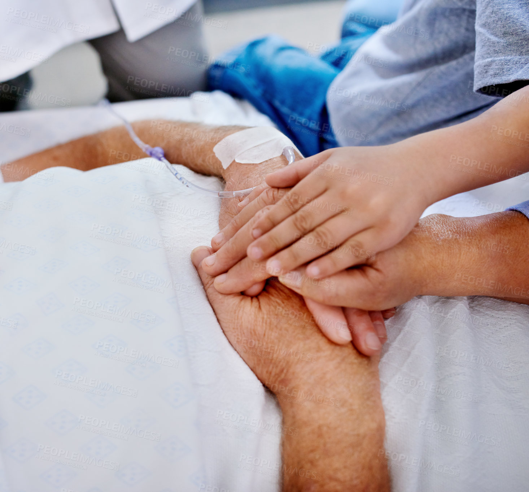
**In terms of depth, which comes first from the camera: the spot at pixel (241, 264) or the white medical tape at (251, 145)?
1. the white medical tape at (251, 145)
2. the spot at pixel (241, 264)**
2.

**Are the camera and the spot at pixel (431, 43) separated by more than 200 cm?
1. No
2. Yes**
1.

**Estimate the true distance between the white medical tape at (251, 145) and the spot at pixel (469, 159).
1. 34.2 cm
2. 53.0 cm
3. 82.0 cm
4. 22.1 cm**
4.

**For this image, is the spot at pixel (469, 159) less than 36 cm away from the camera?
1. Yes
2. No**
2.

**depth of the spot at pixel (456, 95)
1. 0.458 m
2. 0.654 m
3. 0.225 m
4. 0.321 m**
2.

